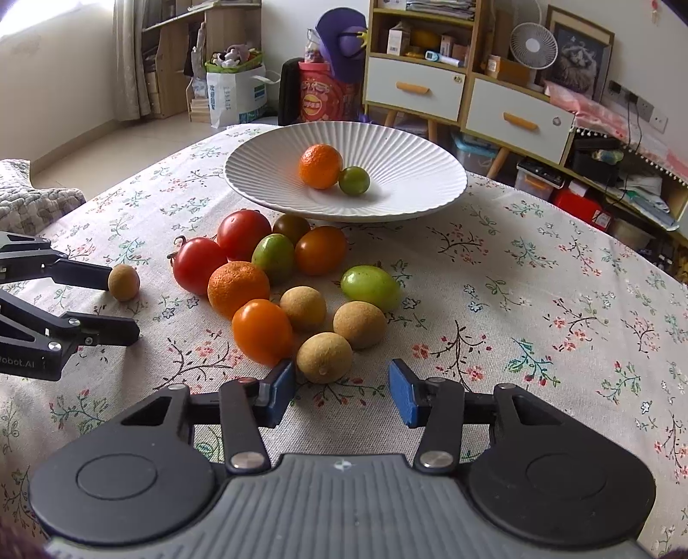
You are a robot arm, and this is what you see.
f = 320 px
- real distance the spot at (600, 193) to the spot at (264, 326) (cm): 119
- nearest pick (the spot at (415, 62), the spot at (73, 201)): spot at (73, 201)
- the spot at (113, 234) camera range (cm): 24
